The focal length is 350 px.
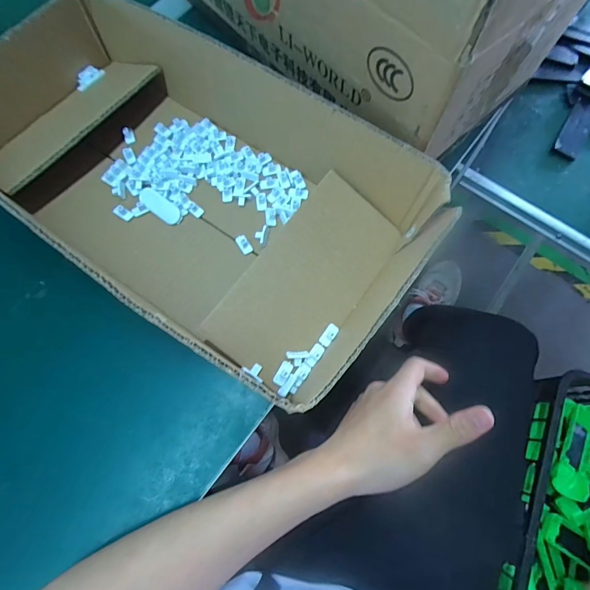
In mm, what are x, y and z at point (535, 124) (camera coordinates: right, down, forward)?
(298, -212, 438)

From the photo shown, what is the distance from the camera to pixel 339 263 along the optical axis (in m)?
0.329

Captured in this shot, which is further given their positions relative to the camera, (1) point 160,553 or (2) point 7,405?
(2) point 7,405

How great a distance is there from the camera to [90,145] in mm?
374

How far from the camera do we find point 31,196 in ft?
1.100

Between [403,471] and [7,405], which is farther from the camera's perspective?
[7,405]

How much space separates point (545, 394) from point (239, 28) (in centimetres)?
69.9

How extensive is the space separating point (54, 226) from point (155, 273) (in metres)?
0.116

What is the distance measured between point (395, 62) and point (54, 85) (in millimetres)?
427

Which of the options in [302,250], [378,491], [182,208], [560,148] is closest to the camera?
[378,491]

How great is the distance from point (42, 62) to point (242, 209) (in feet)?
0.954

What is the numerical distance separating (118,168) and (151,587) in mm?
371

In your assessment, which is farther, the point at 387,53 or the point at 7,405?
the point at 7,405

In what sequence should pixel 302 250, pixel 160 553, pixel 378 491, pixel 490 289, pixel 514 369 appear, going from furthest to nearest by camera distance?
pixel 490 289
pixel 514 369
pixel 302 250
pixel 378 491
pixel 160 553

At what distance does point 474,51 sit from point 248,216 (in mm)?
225

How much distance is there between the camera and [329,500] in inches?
10.10

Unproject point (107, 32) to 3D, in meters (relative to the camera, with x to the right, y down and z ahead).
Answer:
(-0.209, -0.293, 0.394)

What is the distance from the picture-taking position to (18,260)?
642mm

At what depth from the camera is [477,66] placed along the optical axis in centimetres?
24.1

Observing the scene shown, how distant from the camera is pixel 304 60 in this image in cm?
34.9

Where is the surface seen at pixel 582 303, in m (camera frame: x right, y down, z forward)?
(0.947, 0.029, 1.161)

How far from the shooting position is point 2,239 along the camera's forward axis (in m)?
0.588

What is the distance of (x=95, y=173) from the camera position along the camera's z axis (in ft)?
1.248
